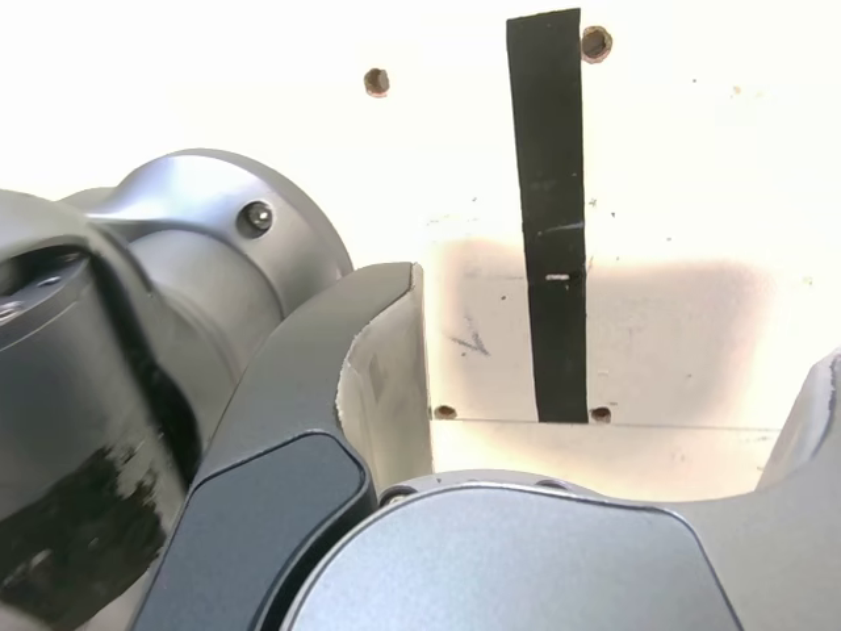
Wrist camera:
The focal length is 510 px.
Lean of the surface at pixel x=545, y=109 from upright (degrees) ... 89
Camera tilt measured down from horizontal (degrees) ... 56
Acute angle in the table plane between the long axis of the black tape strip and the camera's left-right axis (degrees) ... 80
